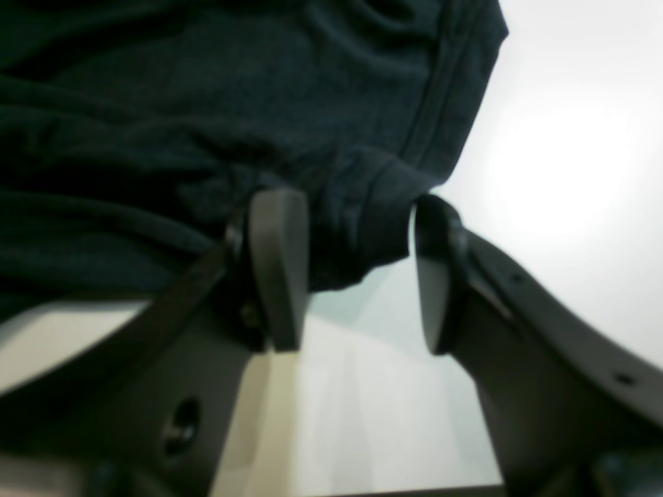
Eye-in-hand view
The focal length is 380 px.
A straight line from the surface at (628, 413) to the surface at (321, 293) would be 13 cm long.
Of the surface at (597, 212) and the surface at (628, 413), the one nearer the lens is the surface at (628, 413).
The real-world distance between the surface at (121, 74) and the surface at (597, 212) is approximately 24 cm.
